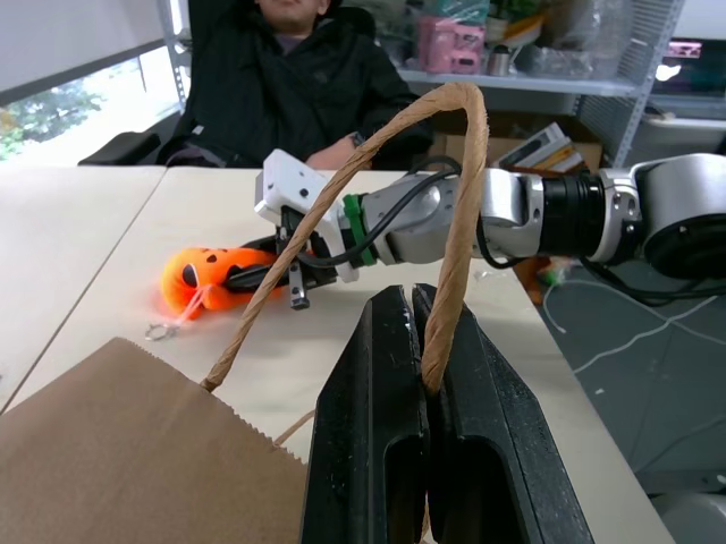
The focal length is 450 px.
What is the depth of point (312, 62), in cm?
96.4
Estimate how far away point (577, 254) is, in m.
0.316
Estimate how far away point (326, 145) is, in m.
0.910
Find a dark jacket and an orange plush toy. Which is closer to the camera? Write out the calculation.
Dark jacket: pixel (258, 101), depth ≈ 91.0 cm
Orange plush toy: pixel (200, 269), depth ≈ 34.3 cm
Depths: 34.3 < 91.0
Answer: orange plush toy
